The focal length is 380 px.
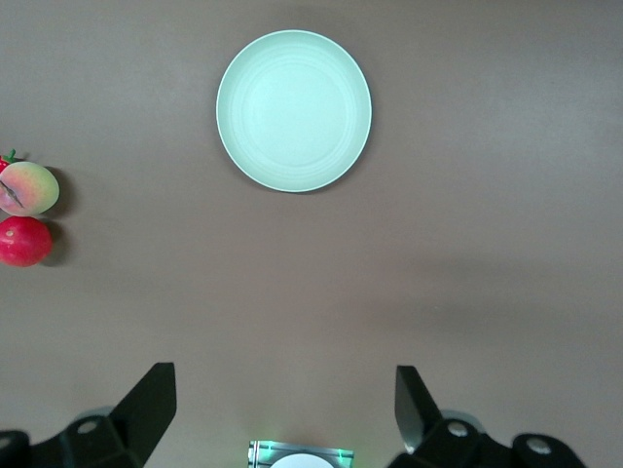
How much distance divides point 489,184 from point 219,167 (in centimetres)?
42.1

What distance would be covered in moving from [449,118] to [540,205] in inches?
7.89

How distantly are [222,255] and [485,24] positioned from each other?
0.526 meters

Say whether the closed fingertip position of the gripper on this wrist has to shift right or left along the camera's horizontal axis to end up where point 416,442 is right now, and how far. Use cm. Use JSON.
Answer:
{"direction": "right", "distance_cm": 4.2}

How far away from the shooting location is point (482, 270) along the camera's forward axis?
611 mm

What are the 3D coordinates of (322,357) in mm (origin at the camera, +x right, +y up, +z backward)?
(15, -211, -653)

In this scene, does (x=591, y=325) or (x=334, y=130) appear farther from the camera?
(x=591, y=325)

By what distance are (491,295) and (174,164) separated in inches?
21.83

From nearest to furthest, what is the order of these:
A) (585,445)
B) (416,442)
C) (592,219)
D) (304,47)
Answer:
(416,442)
(304,47)
(592,219)
(585,445)

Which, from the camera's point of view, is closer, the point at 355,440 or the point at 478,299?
the point at 478,299

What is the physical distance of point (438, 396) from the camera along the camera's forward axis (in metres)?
0.659

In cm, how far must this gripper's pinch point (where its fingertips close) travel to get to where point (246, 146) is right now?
46.0

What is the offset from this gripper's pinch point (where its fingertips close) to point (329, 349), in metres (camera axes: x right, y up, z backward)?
(0.038, -0.137, -0.485)

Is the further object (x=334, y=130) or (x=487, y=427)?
(x=487, y=427)

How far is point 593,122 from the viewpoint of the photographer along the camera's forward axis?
0.557m

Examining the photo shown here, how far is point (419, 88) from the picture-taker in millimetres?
555

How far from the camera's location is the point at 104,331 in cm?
65.9

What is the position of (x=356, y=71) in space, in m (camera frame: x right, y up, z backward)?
(0.061, 0.232, -0.532)

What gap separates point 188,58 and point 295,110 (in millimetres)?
177

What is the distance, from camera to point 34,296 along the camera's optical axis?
649 mm

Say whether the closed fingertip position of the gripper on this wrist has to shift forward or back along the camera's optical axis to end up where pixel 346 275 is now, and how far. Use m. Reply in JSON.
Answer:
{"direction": "forward", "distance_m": 0.456}

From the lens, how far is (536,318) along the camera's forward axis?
0.625 m

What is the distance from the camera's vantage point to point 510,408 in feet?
2.168

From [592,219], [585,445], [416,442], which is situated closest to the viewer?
[416,442]

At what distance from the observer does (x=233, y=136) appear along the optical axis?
0.563 meters

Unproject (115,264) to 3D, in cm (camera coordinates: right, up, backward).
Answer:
(-33.5, -4.9, -63.1)

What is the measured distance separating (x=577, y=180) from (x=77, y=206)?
79.7cm
